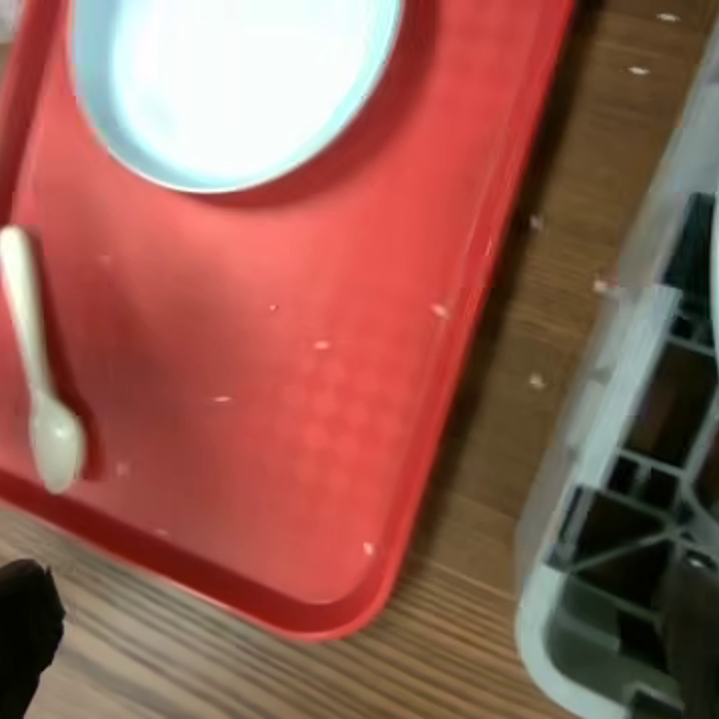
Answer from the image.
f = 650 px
What distance is the plate seen at (224, 82) from the robot's fingertips? I need it in inches. Tell me briefly. Distance is 12.3 inches.
